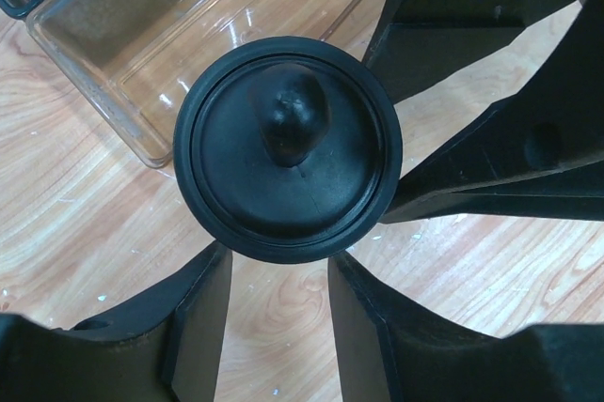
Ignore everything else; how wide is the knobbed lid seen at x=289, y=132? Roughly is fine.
6 cm
